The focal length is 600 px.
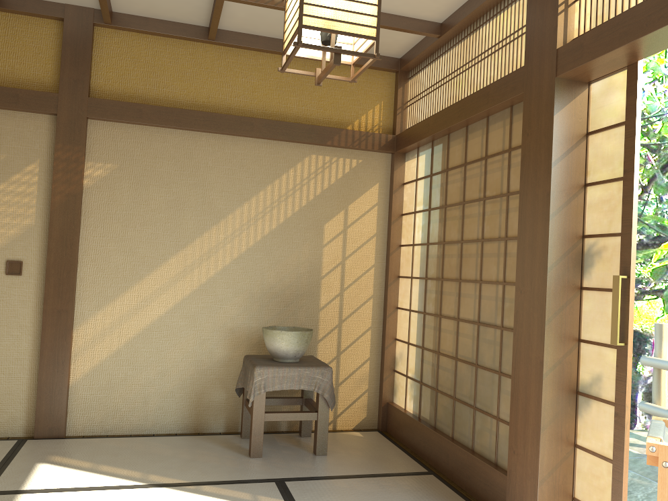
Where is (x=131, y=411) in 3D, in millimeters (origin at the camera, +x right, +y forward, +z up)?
(-1451, 4283, -1157)

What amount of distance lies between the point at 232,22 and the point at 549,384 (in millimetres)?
3242

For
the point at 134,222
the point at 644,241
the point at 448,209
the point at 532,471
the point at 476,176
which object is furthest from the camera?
the point at 644,241

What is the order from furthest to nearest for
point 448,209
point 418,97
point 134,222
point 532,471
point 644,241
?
point 644,241, point 418,97, point 134,222, point 448,209, point 532,471

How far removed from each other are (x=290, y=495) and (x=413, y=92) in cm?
312

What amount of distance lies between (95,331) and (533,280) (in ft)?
9.84

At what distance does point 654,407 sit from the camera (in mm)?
5483

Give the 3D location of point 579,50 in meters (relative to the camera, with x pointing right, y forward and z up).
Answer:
(1.11, 2.69, 0.90)

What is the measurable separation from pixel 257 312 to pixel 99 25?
236 cm

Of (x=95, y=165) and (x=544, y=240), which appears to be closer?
(x=544, y=240)

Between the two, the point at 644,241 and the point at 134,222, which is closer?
the point at 134,222

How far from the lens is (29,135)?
4.14m

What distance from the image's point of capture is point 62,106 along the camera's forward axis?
412 cm

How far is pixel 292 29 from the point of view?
1618mm

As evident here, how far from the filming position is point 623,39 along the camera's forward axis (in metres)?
2.43

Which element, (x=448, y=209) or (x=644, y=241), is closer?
(x=448, y=209)

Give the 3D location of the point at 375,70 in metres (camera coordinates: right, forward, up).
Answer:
(0.34, 4.85, 1.47)

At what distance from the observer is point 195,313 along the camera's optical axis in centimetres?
442

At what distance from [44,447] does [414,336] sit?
103 inches

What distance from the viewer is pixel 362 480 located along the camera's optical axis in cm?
356

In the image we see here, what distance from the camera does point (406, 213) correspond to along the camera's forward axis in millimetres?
4714

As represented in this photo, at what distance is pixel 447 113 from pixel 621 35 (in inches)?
61.6

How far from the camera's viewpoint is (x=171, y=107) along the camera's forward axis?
14.2 feet
